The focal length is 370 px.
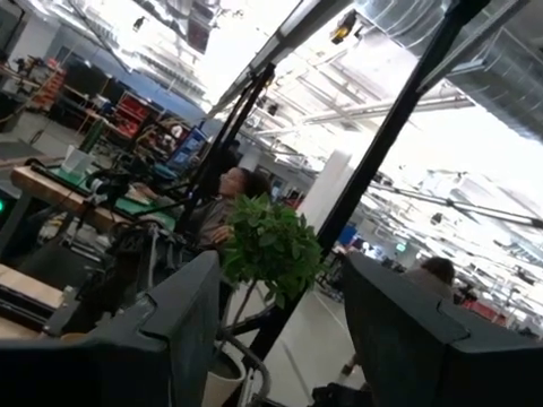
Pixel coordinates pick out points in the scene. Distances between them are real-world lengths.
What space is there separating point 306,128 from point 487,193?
8.721 feet

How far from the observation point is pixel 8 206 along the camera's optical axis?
7.124ft

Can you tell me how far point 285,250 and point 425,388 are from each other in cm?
57.7

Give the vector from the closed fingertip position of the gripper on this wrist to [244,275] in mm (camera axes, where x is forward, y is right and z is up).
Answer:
(559, -55, -111)

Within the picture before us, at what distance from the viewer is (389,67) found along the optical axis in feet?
12.57

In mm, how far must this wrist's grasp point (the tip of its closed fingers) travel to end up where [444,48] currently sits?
832

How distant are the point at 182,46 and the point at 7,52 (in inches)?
94.33

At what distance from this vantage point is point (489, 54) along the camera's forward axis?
2.34m

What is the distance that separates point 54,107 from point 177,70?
1.91m

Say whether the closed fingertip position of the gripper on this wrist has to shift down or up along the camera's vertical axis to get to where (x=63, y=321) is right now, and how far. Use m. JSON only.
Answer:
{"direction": "down", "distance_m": 0.221}

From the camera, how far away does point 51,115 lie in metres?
5.29

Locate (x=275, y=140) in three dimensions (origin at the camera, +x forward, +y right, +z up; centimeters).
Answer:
(570.8, 5.2, 97.2)

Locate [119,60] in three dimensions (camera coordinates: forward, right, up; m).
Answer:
(5.356, -2.274, 2.134)

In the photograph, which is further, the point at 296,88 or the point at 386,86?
the point at 296,88

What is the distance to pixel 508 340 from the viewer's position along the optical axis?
0.06m

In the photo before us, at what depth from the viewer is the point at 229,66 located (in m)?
5.37

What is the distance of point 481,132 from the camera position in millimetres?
3711

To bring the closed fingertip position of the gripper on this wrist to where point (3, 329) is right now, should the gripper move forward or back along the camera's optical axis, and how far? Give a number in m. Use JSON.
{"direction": "forward", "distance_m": 0.539}

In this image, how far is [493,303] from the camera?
5191mm

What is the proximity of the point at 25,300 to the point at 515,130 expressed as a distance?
3083 mm

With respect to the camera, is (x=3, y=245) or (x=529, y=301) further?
(x=529, y=301)

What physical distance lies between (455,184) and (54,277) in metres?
5.02

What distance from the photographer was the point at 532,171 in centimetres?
389.9

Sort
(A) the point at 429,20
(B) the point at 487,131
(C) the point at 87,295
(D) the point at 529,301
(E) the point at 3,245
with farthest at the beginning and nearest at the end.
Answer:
(D) the point at 529,301, (B) the point at 487,131, (A) the point at 429,20, (E) the point at 3,245, (C) the point at 87,295

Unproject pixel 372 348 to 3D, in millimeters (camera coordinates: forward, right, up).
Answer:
(84, 23, -33)

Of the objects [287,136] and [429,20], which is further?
[287,136]

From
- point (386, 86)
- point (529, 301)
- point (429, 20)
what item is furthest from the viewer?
point (529, 301)
